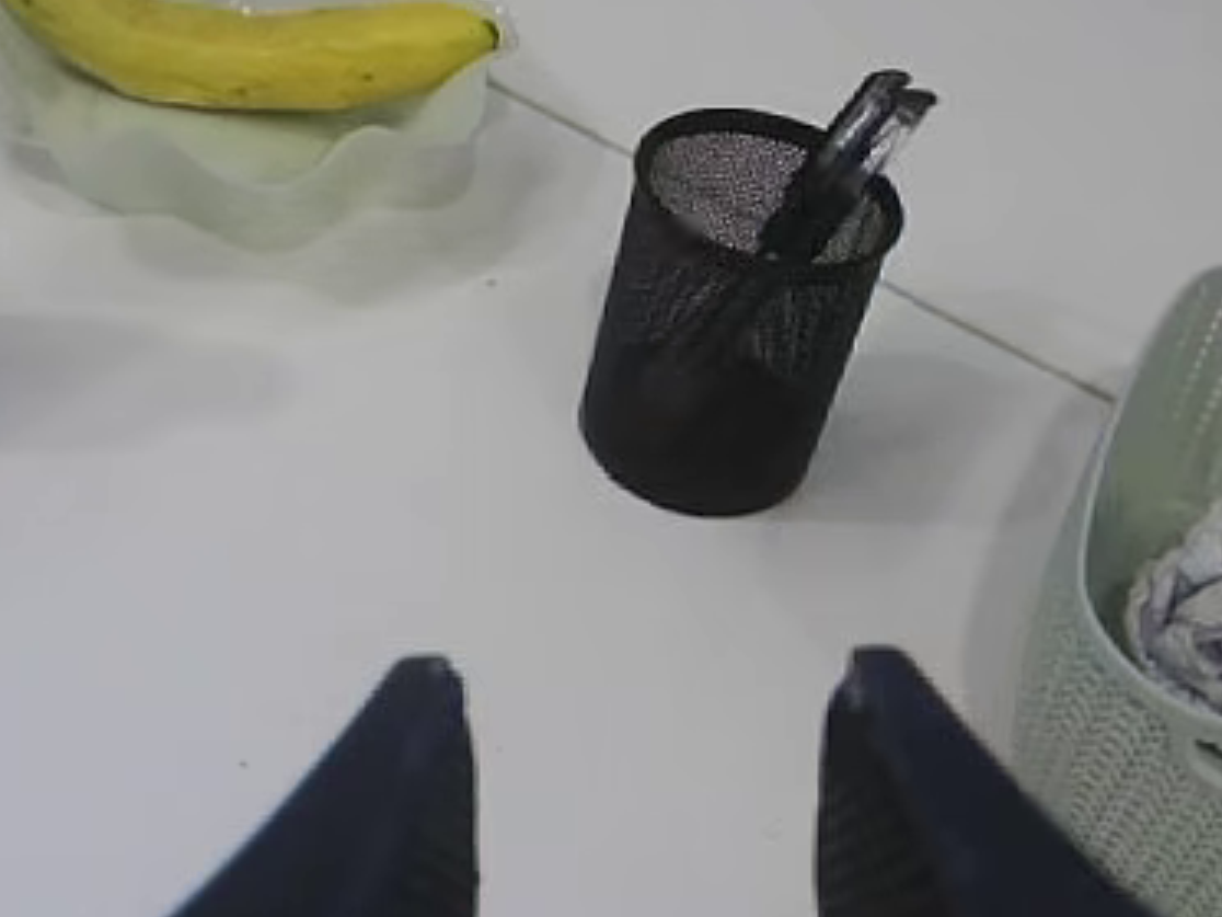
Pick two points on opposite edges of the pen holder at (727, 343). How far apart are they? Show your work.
Real size ≈ 12.8 cm
Edges: (689, 510), (787, 118)
Size in the image = √((787 − 689)² + (510 − 118)²) = 404 px
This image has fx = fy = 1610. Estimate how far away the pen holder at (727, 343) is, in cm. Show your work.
Depth = focal length × real size ÷ size in the image = 1610 × 12.8 ÷ 404 = 51.0 cm
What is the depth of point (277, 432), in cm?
50.8
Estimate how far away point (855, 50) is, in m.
0.772
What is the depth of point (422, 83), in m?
0.613
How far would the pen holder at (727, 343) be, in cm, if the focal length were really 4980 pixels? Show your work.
Depth = focal length × real size ÷ size in the image = 4980 × 12.8 ÷ 404 = 157.8 cm
